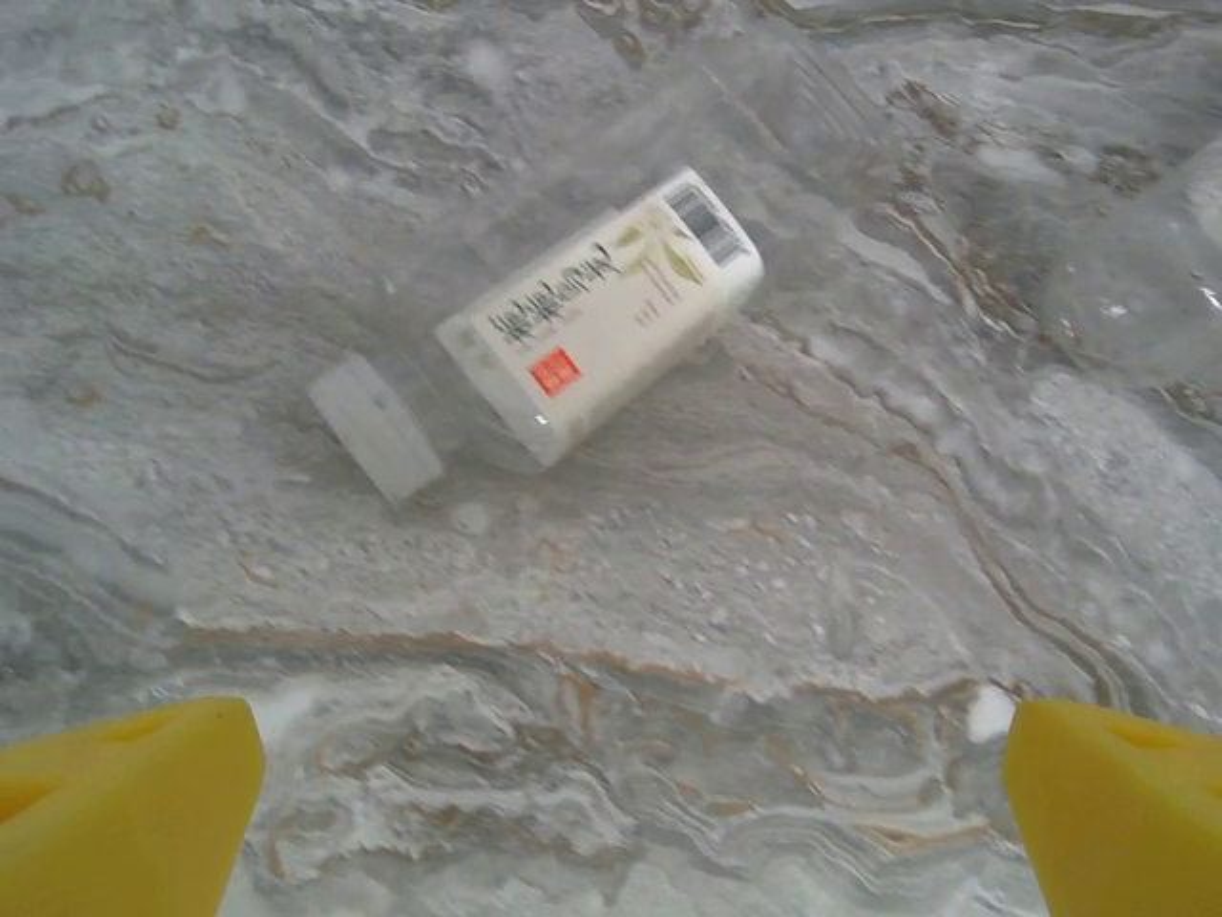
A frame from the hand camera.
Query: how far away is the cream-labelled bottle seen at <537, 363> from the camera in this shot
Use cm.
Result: Maybe 19.7 cm.
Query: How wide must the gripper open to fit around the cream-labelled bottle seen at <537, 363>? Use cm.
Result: Maybe 4.6 cm.
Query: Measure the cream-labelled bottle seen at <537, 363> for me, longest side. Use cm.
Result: Maybe 12.4 cm.
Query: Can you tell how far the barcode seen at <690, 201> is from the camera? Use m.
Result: Around 0.213 m.
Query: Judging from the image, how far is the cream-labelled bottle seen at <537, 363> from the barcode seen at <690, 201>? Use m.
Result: Close to 0.066 m.
